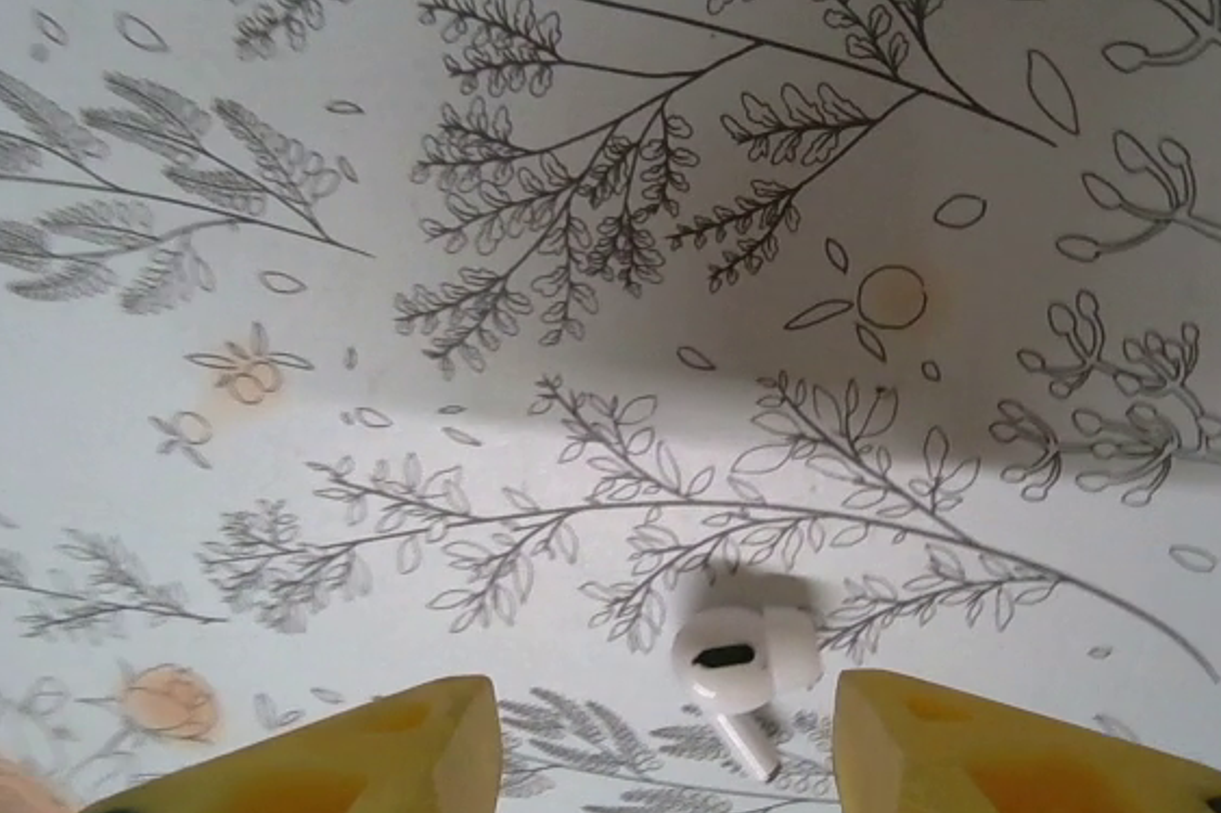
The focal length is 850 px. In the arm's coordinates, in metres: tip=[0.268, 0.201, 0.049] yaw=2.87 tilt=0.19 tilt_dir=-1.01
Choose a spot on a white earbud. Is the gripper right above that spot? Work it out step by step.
White earbud: at (740, 655)
Going straight down, the gripper lands at: (699, 545)
Gap right in the image ~ 0.007 m
Gap up in the image ~ -0.010 m
Image right, in the arm's axes = (cos(yaw), sin(yaw)) = (cos(2.87), sin(2.87)) = (-0.963, 0.268)
Image up, in the arm's axes = (-sin(yaw), cos(yaw)) = (-0.268, -0.963)
Move = gap right * image right + gap up * image up = 0.007 * (-0.963, 0.268) + (-0.010) * (-0.268, -0.963) = (-0.004, 0.012) m
New position = tip + move = (0.268, 0.201) + (-0.004, 0.012) = (0.264, 0.213) m
Length of the move = sqrt((-0.004)**2 + 0.012**2) = 0.013 m
Lined up (within 0.02 m)? 0.013 < 0.02, so yes
